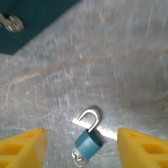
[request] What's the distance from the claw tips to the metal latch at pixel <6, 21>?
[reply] 148 millimetres
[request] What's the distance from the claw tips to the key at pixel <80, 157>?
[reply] 90 millimetres
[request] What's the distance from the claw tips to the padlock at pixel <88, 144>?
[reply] 59 millimetres
